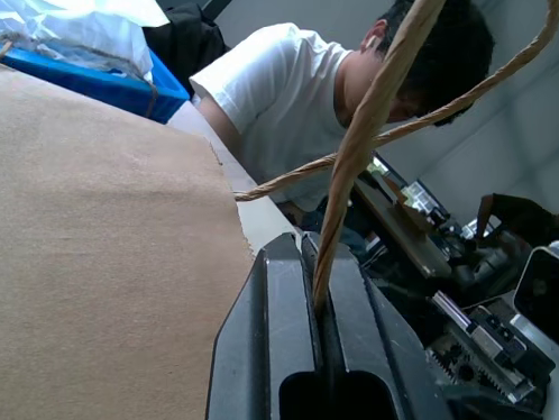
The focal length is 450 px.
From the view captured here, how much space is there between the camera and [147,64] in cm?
49.0

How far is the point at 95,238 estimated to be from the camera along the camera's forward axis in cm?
14.4

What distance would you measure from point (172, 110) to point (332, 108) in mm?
445

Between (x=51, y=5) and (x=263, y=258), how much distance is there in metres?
0.347

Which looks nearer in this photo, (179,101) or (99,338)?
(99,338)

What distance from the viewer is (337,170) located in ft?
0.228

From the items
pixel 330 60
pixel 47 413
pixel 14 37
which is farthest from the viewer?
pixel 330 60

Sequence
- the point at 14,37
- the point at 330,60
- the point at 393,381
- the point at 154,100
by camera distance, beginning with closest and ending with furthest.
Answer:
the point at 393,381, the point at 14,37, the point at 154,100, the point at 330,60

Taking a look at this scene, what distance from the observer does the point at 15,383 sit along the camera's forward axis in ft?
0.345

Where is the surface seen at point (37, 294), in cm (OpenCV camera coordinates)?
(-6.8, 2.4, 12.1)

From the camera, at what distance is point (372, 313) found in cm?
6.9

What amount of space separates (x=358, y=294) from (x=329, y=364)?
13 millimetres

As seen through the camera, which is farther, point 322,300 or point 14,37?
point 14,37

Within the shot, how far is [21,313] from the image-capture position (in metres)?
0.115

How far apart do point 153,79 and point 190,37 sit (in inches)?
18.26

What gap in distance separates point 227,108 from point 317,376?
779 mm

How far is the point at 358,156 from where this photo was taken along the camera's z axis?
6.7 centimetres

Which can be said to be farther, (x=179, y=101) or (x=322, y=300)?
(x=179, y=101)

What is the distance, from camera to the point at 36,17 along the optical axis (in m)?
0.329

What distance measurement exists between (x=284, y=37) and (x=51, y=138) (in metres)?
0.753

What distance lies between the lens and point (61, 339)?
118mm

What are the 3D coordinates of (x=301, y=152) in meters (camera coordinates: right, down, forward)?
(0.045, -0.124, 0.948)

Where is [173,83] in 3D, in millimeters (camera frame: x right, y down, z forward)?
(-130, -155, 541)
